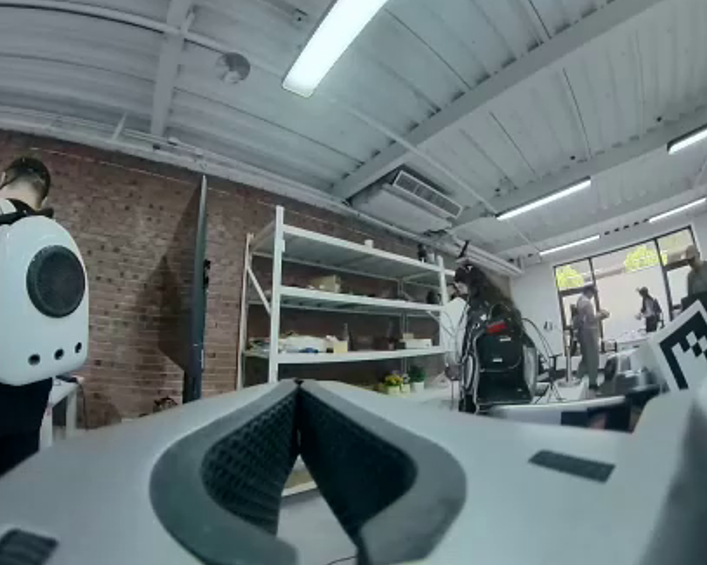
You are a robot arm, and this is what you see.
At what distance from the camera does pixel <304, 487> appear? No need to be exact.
142 cm.

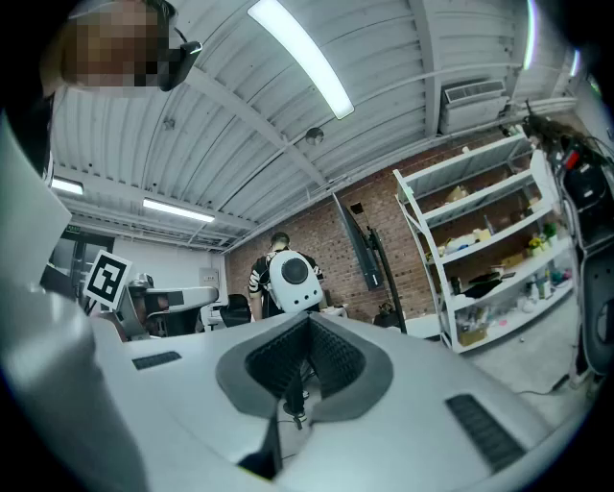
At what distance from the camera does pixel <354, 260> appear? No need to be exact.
203 cm.

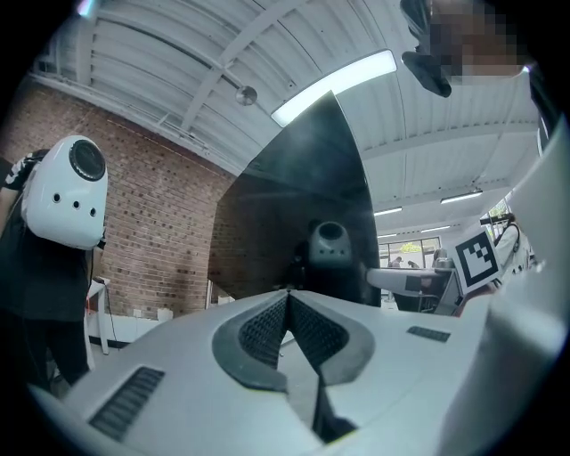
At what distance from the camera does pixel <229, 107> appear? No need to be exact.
126 cm.

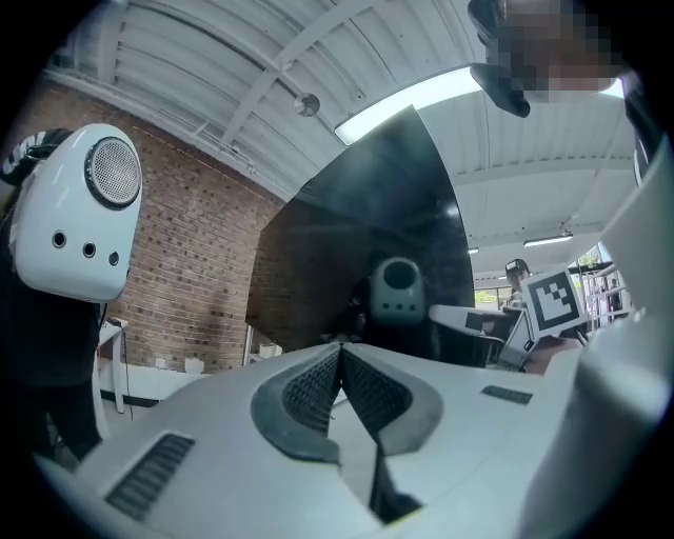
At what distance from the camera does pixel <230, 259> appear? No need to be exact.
143 cm.

